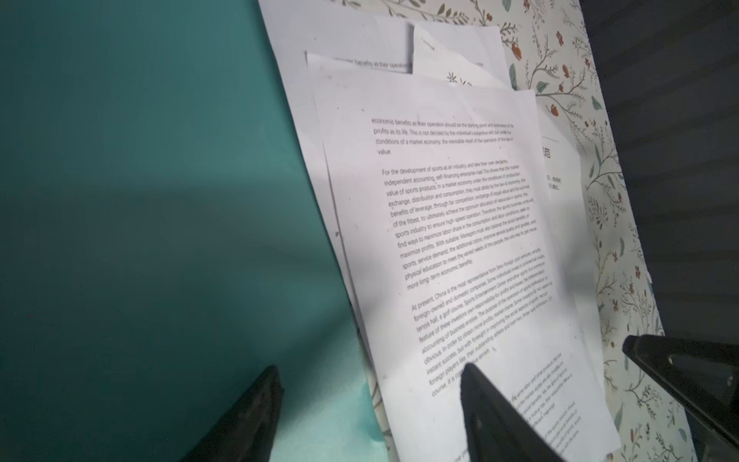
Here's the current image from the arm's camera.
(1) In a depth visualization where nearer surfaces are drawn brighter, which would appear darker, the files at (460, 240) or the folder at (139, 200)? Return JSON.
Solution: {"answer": "the files"}
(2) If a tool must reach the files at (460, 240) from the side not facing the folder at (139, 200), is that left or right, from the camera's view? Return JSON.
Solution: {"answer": "right"}
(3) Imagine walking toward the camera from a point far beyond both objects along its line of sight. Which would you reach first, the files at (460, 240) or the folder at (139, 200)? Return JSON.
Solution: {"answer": "the files"}
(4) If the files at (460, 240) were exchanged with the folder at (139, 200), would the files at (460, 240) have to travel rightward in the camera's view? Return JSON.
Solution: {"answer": "no"}
